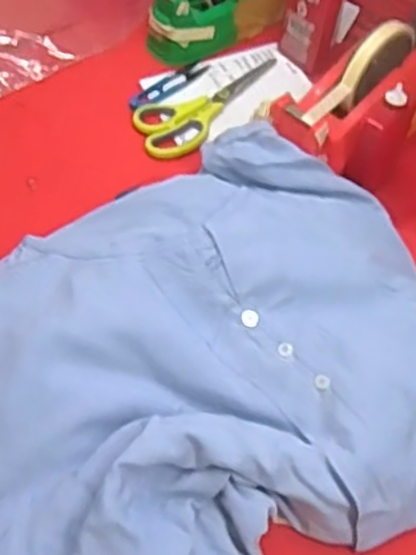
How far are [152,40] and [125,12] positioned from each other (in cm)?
6.3

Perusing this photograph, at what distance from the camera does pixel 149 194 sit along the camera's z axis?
2.054ft

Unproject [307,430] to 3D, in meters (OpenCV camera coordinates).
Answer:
(0.066, 0.103, 0.523)

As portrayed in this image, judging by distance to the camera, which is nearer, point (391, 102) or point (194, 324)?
point (194, 324)

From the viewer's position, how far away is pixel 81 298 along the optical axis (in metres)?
0.558

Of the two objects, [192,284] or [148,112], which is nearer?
[192,284]

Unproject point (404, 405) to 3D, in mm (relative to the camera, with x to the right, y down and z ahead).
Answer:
(130, 85, 523)

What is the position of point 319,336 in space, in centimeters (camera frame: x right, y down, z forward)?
(7.9, 4.2, 55.1)

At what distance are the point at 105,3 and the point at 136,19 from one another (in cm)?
5.5

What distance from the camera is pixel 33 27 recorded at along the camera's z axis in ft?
2.710

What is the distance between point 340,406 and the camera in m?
0.523

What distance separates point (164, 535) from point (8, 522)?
100 mm

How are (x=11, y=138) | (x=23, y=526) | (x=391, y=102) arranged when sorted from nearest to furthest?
(x=23, y=526)
(x=391, y=102)
(x=11, y=138)

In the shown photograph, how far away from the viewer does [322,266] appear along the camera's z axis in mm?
579

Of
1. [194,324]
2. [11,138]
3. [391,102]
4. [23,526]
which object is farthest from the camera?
[11,138]

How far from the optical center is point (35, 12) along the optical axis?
84.3 cm

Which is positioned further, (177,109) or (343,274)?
(177,109)

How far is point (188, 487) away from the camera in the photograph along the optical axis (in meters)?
0.501

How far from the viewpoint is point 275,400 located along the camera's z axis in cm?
53.5

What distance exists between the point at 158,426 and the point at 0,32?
51.1 cm

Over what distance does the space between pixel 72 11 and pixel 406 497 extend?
63.2 cm

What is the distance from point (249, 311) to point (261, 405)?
0.235 ft

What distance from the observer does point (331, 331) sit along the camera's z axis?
553mm
